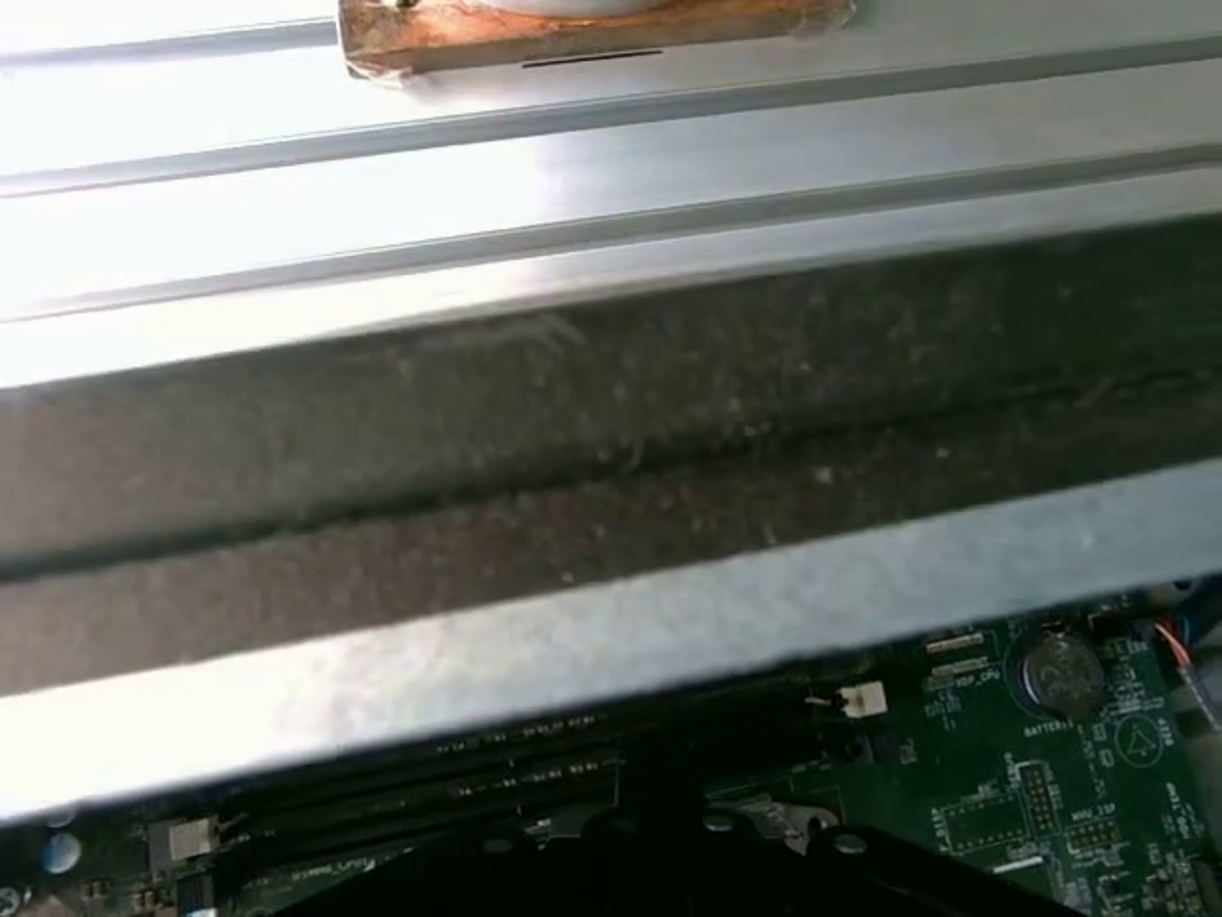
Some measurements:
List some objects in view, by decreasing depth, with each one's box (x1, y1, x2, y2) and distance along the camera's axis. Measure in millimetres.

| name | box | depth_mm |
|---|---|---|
| brown wooden block | [340, 0, 852, 78] | 220 |
| green circuit board | [42, 619, 1211, 917] | 180 |

